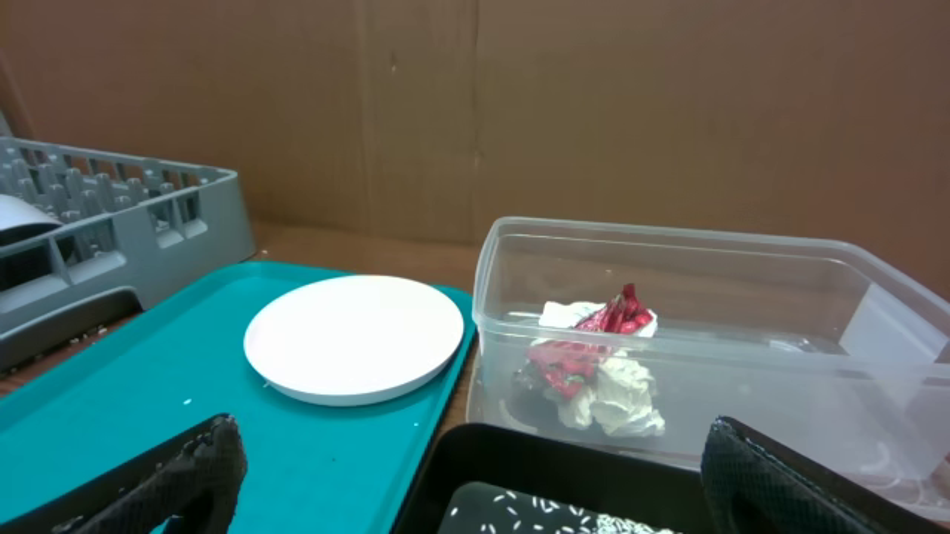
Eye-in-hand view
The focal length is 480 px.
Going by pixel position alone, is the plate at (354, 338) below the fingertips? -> No
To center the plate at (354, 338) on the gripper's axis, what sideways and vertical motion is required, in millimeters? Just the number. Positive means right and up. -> -106, -168
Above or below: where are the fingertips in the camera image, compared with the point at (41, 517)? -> Above
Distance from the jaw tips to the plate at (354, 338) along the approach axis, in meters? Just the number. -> 0.292
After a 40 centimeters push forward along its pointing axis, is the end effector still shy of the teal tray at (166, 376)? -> No
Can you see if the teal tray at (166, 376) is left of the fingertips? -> Yes
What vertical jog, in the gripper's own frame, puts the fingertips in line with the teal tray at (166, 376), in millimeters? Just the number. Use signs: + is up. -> -169
